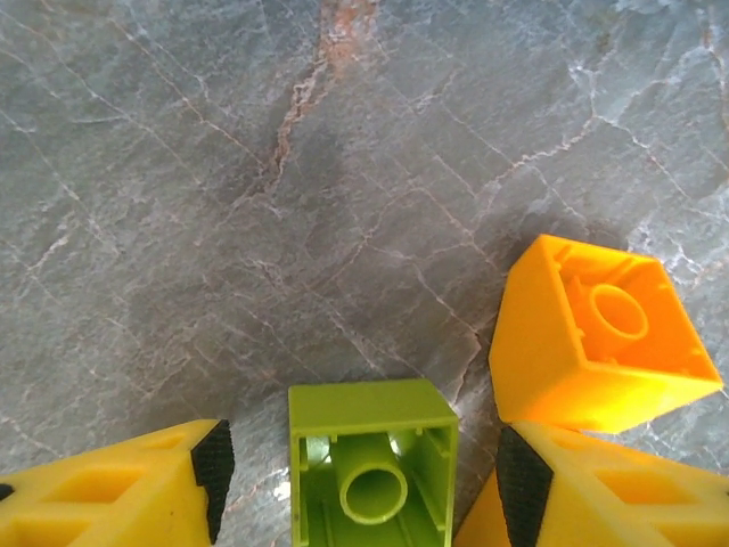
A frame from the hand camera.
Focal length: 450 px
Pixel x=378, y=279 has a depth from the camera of 10.1 cm.
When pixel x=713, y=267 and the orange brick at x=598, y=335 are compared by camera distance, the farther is pixel x=713, y=267.
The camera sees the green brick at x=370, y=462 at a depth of 8.5 cm.
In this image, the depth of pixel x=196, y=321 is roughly 9.5 cm.
